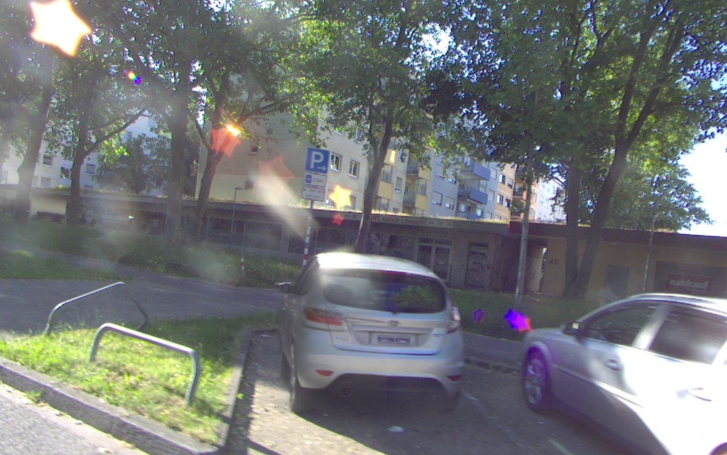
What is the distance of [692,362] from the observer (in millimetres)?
3594

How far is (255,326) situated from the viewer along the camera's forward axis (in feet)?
28.4

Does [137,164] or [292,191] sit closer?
[292,191]

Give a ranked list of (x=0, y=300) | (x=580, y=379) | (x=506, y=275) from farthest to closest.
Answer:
(x=506, y=275)
(x=0, y=300)
(x=580, y=379)

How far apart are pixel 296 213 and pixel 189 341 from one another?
29.2 metres

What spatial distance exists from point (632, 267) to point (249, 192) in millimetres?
28905

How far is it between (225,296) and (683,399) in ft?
34.0

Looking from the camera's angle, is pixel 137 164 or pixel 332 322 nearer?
pixel 332 322

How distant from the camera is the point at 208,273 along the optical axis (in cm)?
1550

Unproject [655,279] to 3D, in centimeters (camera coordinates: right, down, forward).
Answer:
(1423, 240, 2561)

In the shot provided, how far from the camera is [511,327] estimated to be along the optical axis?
10.3 m

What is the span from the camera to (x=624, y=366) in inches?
166

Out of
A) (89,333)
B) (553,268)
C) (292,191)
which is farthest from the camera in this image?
(292,191)

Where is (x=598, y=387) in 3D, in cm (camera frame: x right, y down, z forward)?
(202, 132, 449)

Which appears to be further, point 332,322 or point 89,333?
point 89,333

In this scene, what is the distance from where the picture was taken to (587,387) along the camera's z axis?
4747 mm

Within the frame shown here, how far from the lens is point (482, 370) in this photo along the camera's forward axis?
24.9 ft

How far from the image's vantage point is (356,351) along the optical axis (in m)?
4.70

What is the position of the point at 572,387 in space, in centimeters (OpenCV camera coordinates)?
(198, 145, 497)

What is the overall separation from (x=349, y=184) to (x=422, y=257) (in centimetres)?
1352

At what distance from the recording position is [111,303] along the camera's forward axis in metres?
9.88

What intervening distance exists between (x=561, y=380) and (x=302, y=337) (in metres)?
2.56

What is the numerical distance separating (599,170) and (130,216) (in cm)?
5342
